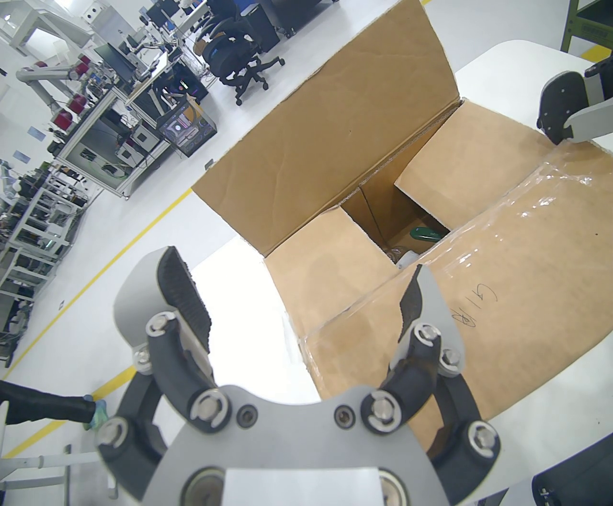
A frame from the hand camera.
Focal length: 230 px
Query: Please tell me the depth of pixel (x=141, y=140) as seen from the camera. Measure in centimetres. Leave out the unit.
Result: 271.2
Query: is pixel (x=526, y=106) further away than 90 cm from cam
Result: no
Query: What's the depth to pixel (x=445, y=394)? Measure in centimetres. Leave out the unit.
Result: 7.5
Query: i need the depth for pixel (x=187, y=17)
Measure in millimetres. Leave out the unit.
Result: 3572
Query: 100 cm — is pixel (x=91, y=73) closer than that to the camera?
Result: no
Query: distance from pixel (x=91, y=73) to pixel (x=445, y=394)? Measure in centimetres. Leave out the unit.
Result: 406.7
